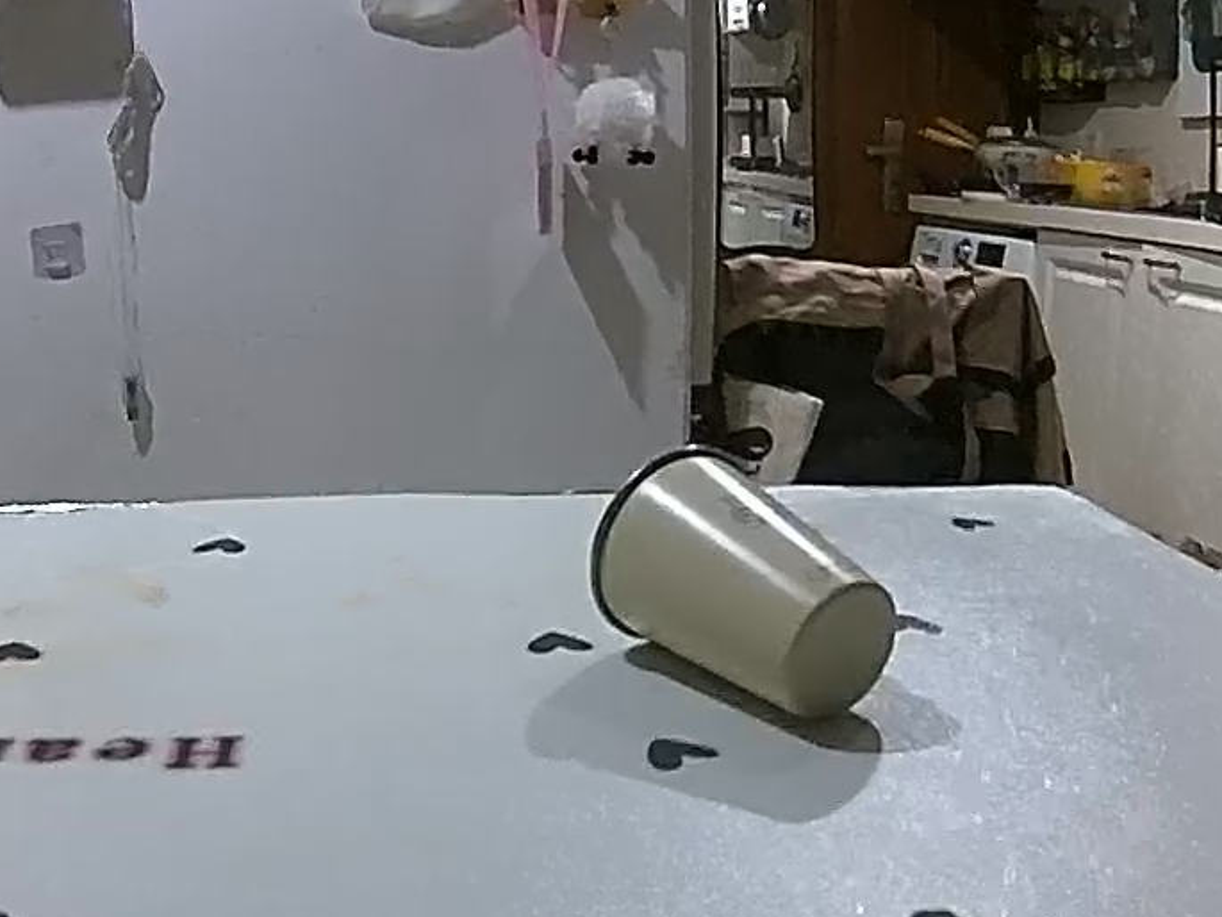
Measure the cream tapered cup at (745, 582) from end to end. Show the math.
Actual size ≈ 12.5 cm
Edge pixels: (608, 510), (889, 658)
Size in the image = √((889 - 608)² + (658 - 510)²) = 318 px
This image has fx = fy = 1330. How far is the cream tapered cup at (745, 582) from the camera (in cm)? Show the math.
Distance from the camera = focal length × actual size / size in the image = 1330 × 12.5 / 318 = 52.3 cm
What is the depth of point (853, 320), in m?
1.467
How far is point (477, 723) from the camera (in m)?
0.483
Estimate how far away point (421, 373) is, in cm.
139.2
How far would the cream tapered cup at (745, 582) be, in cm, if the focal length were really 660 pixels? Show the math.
Distance from the camera = focal length × actual size / size in the image = 660 × 12.5 / 318 = 25.9 cm
